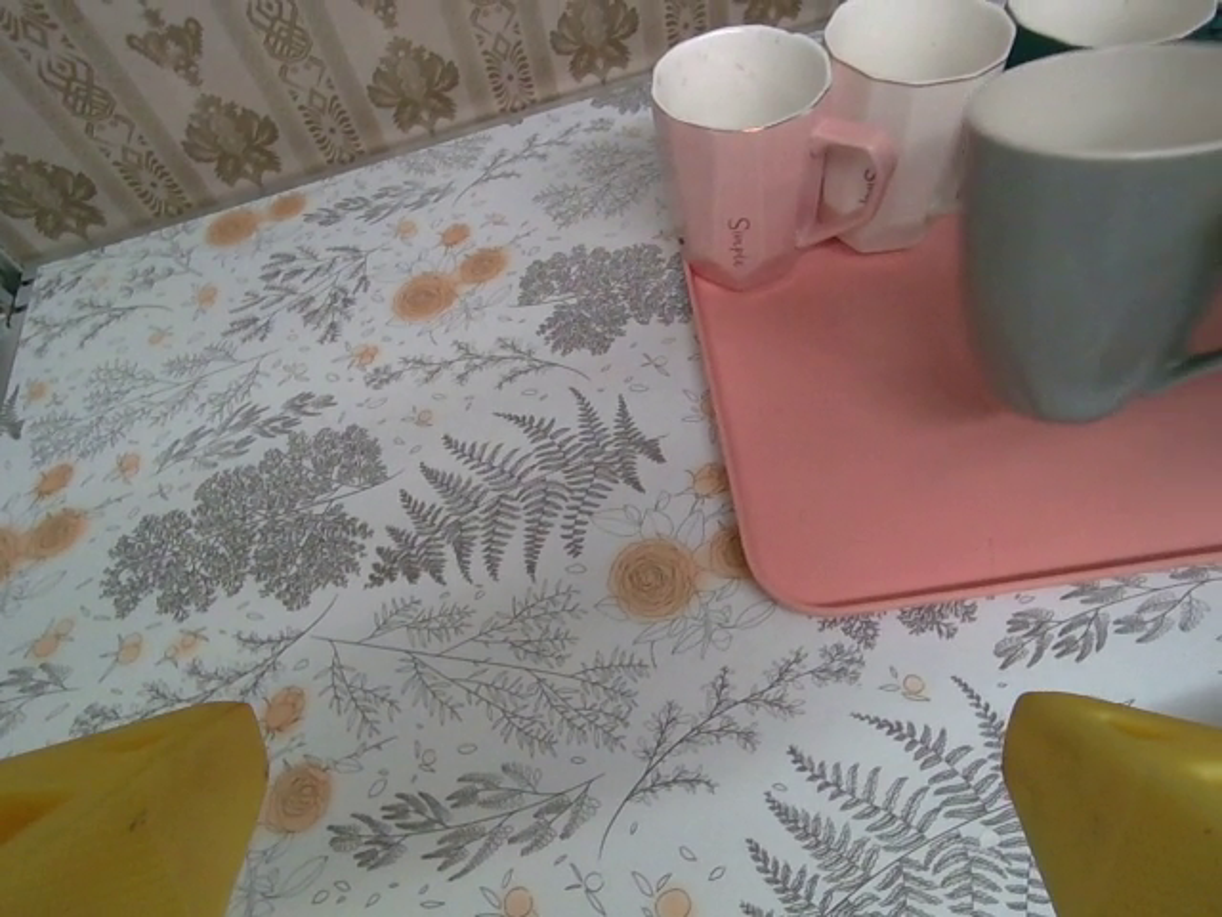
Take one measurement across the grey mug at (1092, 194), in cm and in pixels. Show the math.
Real size ≈ 13.3 cm
Opposite edges: (1092, 50), (1092, 419)
Apparent size = 419 − 50 = 369 px
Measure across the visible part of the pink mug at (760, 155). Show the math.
Real size ≈ 11.6 cm
Opposite edges: (688, 41), (815, 243)
Apparent size = √((815 − 688)² + (243 − 41)²) = 239 px
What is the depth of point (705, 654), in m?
0.315
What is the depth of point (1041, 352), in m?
0.270
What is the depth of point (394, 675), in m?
0.330
